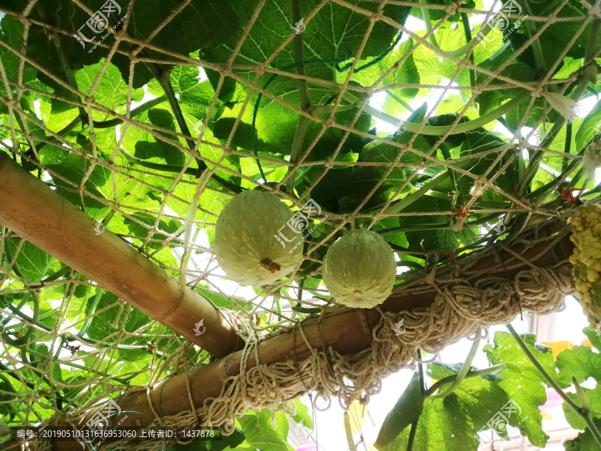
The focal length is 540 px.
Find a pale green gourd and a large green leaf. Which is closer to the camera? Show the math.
Pale green gourd: at (256, 239), depth ≈ 77.8 cm
Large green leaf: at (109, 318), depth ≈ 145.6 cm
Depths: 77.8 < 145.6
Closer: pale green gourd
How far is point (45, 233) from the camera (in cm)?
92.8
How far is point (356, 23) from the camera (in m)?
0.89
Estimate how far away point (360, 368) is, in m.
1.02
